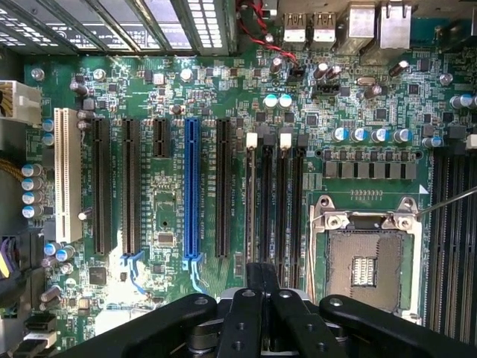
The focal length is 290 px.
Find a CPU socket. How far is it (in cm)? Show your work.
Pixel: (365, 262)
Endpoints: (325, 257), (421, 259)
Size in the image = sqrt((421 - 325)^2 + (259 - 257)^2) = 96 px
Physical size ≈ 6.5 cm
Distance from the camera = focal length * physical size / size in the image = 290 * 6.5 / 96 = 19.6 cm
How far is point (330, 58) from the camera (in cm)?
19.1
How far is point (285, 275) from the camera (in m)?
0.197
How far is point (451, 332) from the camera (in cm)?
19.8
